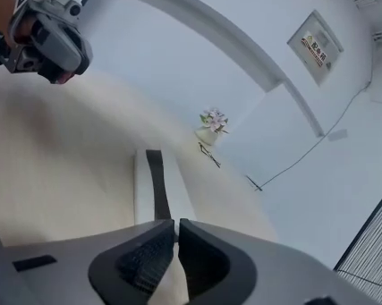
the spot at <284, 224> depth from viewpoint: 105 centimetres
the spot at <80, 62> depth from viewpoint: 11 centimetres
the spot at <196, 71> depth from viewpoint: 101 centimetres
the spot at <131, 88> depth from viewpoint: 63 centimetres
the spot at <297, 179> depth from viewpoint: 120 centimetres
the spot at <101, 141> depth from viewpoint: 20 centimetres
